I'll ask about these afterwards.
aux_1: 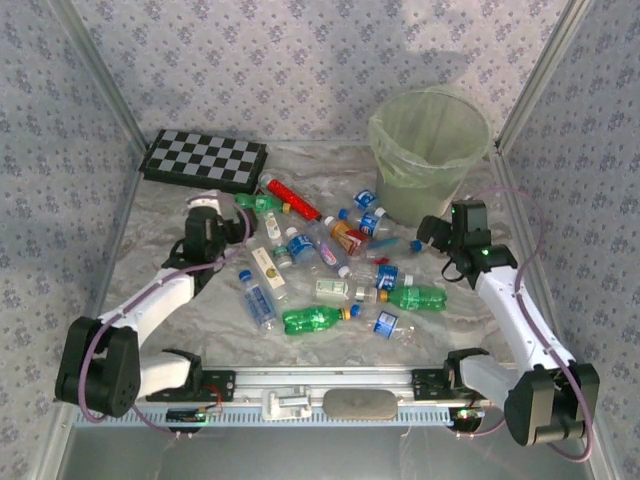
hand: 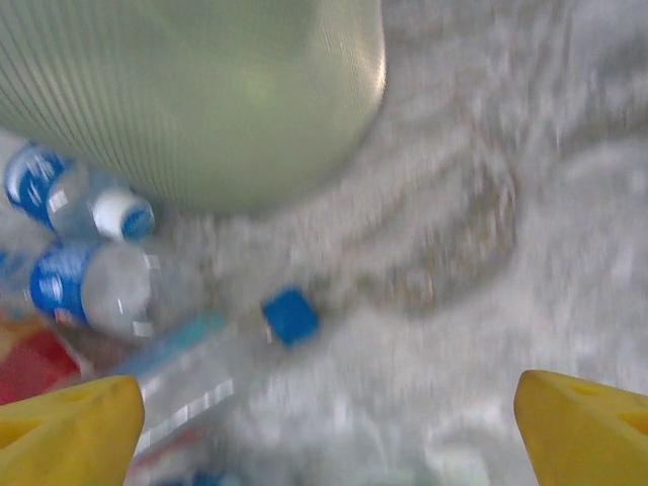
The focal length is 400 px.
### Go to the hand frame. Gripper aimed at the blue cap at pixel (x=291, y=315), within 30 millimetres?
no

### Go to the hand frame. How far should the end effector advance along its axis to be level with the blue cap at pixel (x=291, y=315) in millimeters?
110

